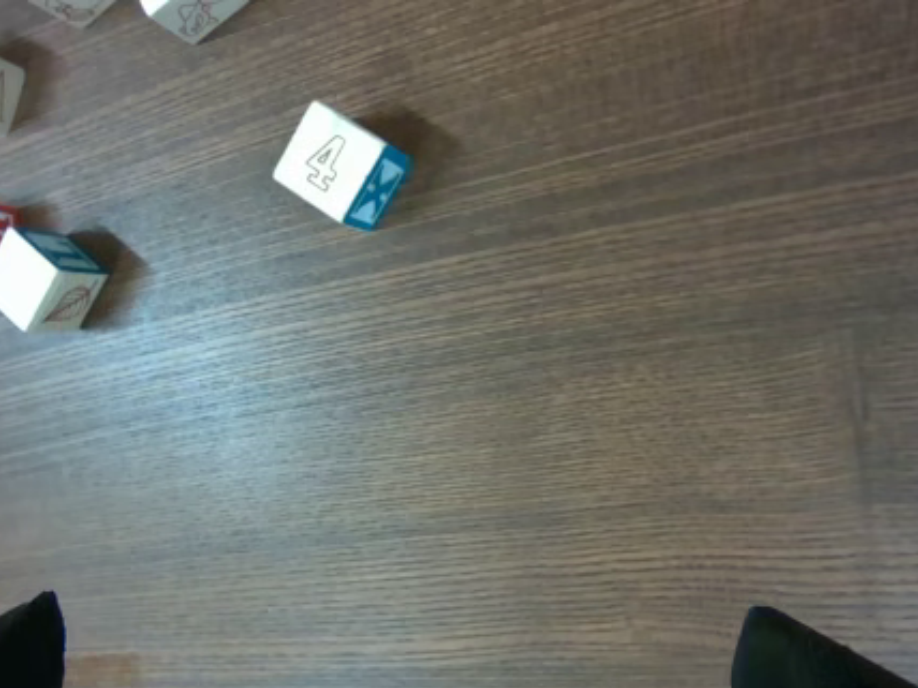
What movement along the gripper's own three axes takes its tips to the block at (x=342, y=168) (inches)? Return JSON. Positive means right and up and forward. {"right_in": -0.8, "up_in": 1.6, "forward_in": 6.5}
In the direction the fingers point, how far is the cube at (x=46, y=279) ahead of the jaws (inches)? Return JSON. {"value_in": 7.4}
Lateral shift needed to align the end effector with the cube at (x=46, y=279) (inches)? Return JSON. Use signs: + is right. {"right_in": -5.4}
